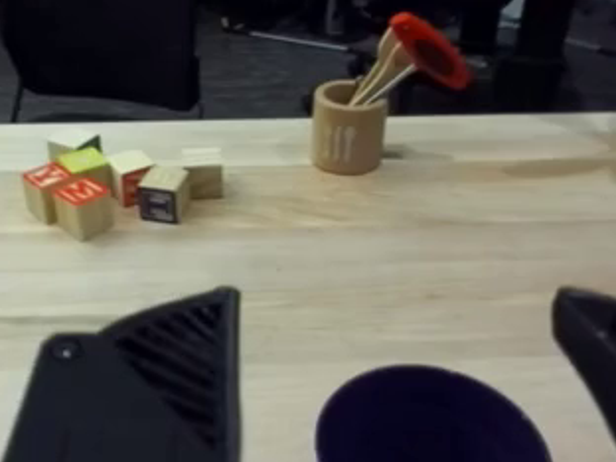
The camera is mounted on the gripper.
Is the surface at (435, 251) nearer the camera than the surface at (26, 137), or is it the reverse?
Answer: The surface at (435, 251).
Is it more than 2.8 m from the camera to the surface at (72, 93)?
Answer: No.
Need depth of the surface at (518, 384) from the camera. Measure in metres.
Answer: 0.40 m.
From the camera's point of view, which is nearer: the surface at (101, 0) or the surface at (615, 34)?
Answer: The surface at (101, 0).
